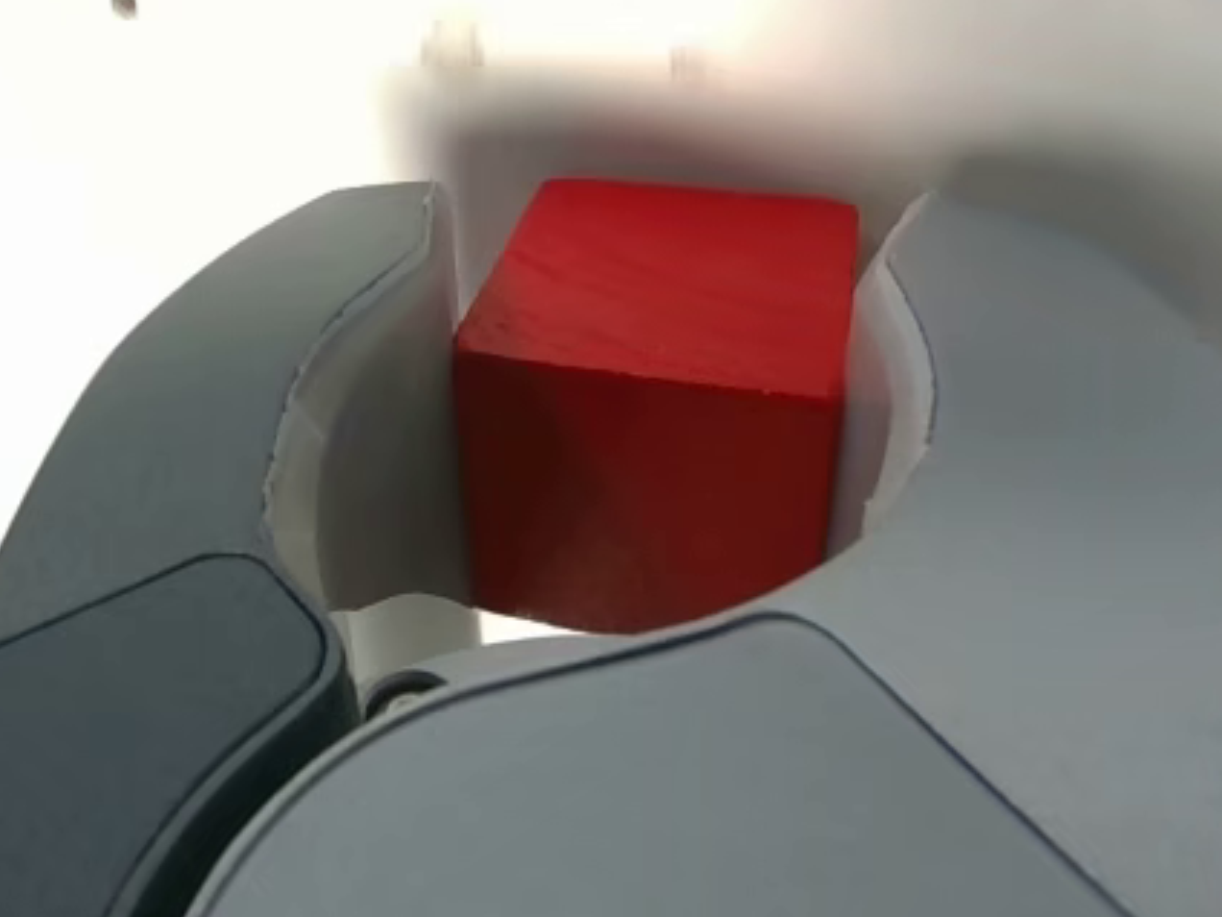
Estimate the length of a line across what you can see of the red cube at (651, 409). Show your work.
Real size ≈ 3.7 cm
Edge pixels: (454, 394), (839, 425)
Size in the image = sqrt((839 - 454)^2 + (425 - 394)^2) = 386 px
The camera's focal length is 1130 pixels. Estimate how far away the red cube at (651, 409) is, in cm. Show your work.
Depth = focal length * real size / size in the image = 1130 * 3.7 / 386 = 10.8 cm
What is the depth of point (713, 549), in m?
0.114
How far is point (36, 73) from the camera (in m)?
0.175
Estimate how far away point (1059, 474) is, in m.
0.070
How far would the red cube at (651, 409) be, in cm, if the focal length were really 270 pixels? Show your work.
Depth = focal length * real size / size in the image = 270 * 3.7 / 386 = 2.6 cm
